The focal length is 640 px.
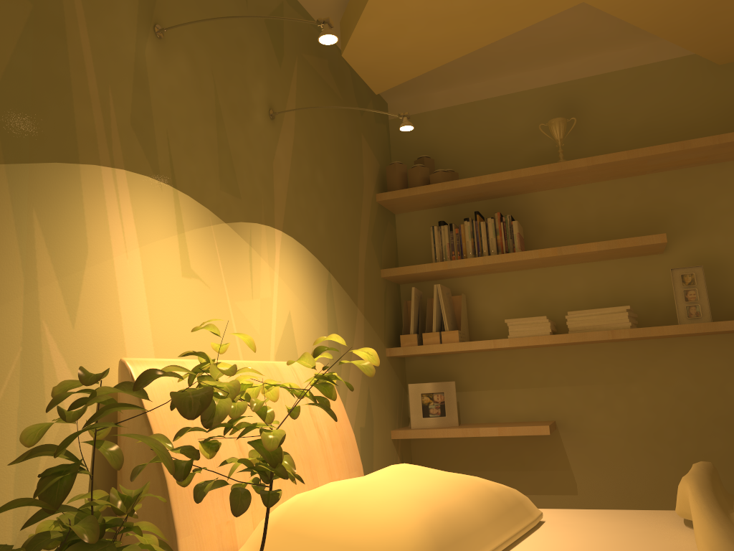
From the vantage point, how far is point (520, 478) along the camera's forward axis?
124 inches

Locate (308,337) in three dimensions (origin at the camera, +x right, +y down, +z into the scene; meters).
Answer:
(-0.22, 0.23, 2.39)

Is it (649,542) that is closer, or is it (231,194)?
(649,542)

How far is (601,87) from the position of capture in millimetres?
3253

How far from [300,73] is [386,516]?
72.8 inches

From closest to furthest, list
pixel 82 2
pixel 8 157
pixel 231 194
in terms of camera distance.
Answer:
pixel 8 157 → pixel 82 2 → pixel 231 194

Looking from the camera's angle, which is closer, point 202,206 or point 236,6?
point 202,206

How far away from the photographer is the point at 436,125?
3557 millimetres

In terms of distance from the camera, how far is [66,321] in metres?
1.34

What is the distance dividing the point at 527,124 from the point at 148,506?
2.74 metres

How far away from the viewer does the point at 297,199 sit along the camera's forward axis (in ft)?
8.00

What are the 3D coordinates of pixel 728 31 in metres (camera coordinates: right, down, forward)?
(1.50, -1.01, 2.64)

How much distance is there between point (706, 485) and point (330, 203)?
1735 mm

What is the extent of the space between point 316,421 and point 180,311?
61 cm

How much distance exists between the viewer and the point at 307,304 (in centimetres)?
241

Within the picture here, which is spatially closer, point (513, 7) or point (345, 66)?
point (513, 7)

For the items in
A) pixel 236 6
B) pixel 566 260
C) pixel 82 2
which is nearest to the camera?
pixel 82 2

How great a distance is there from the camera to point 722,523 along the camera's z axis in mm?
1357

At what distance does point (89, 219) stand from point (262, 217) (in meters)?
0.79

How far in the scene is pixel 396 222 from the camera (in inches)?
140

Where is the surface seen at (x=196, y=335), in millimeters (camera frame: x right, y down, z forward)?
(-471, 165, 1750)

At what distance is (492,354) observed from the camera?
3272 mm

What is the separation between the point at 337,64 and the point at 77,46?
1705mm
